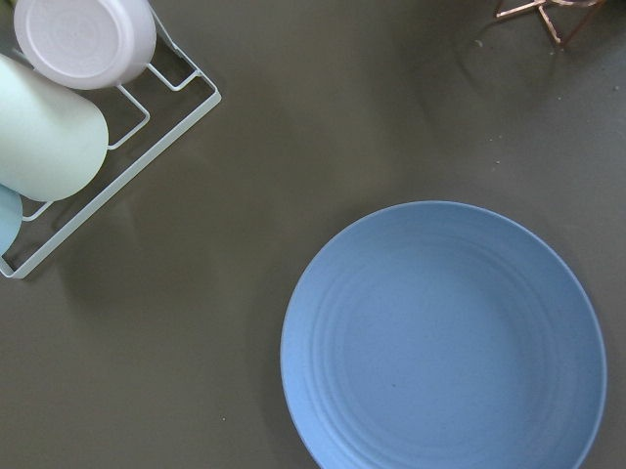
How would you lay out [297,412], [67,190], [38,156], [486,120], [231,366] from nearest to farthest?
1. [38,156]
2. [67,190]
3. [297,412]
4. [231,366]
5. [486,120]

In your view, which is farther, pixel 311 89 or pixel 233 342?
pixel 311 89

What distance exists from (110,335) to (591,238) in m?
0.387

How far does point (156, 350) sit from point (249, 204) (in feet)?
0.449

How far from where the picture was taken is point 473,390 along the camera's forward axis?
33.8 cm

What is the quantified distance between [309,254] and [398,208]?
7.9cm

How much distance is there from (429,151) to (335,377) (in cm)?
19.5

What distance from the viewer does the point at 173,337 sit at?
35.8 cm

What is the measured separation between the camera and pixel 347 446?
1.082 feet

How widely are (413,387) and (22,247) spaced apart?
1.091ft

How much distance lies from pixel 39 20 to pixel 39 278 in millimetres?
220

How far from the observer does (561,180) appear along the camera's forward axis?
36.4 centimetres

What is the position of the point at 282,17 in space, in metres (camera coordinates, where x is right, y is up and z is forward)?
(-0.028, 0.194, 0.401)

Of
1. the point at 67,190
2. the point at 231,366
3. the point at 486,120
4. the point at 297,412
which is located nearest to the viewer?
the point at 67,190

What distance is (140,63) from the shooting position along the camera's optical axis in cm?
28.4

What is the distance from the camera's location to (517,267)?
1.125ft

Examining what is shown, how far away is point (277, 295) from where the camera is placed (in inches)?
14.18

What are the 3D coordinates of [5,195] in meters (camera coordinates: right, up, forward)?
(-0.190, 0.026, 0.280)

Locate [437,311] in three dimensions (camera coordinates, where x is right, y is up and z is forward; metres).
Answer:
(0.095, -0.057, 0.349)

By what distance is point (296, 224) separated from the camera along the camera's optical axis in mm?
369

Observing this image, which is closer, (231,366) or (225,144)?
(231,366)

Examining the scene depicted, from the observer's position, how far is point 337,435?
1.087 ft

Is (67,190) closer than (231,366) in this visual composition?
Yes
